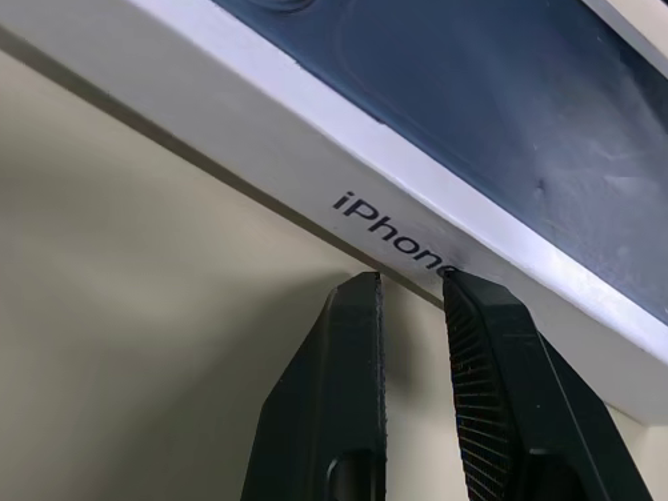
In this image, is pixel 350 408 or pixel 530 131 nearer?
pixel 350 408

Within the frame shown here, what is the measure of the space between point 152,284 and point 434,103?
60 millimetres

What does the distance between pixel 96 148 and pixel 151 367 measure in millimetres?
40

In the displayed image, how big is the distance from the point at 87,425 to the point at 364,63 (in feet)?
0.238

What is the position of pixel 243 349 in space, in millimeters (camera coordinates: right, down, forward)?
(-16, 17, 93)

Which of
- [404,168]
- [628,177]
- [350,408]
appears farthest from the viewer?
[628,177]

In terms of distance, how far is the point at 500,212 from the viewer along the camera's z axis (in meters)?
0.095

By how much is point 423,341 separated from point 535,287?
29 millimetres

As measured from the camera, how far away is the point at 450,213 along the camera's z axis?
0.289 ft

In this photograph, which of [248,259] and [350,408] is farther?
[248,259]

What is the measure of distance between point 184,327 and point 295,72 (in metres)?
0.046

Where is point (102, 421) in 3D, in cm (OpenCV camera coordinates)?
(-3.4, 2.6, 8.0)

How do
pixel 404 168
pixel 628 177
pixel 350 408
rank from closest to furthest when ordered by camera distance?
pixel 350 408
pixel 404 168
pixel 628 177

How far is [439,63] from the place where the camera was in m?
0.101

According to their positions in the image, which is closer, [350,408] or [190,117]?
[350,408]

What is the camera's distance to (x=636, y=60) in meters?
0.146

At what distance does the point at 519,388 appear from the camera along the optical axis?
0.064 metres

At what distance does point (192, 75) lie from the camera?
0.081 m

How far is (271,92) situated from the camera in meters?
0.079

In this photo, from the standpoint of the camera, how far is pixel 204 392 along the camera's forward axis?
0.285 feet

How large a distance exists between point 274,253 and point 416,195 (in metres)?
0.033

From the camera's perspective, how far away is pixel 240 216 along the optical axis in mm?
104

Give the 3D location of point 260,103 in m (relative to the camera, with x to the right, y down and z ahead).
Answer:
(-0.011, -0.023, 0.081)
